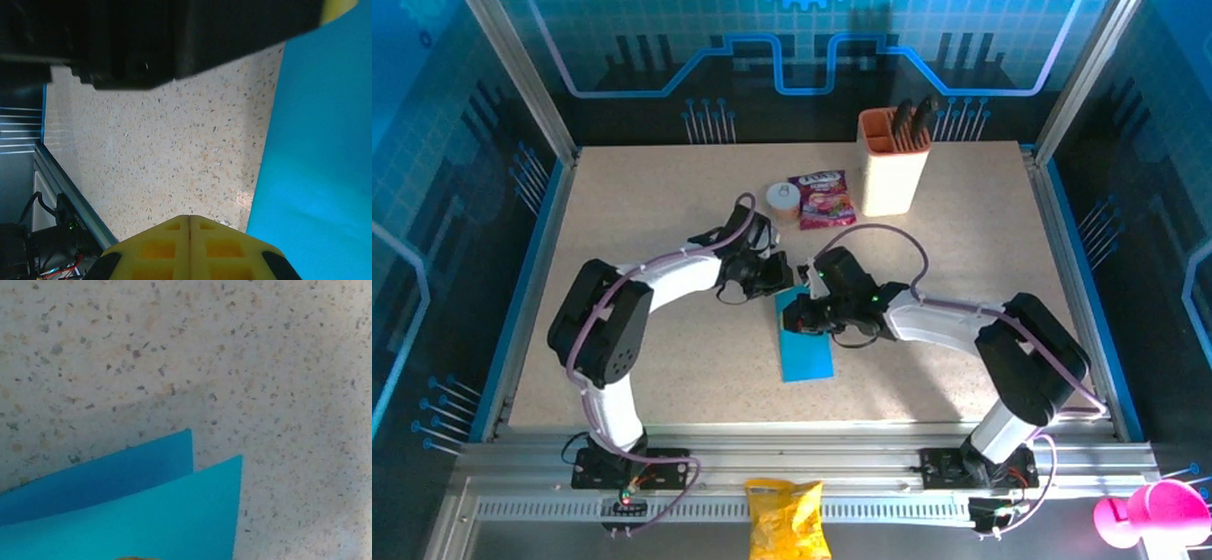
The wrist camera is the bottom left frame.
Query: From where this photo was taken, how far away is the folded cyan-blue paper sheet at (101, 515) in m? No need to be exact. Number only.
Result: 0.14
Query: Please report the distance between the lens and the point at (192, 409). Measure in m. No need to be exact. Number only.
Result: 0.16
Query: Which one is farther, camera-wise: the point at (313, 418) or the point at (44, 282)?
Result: point at (313, 418)
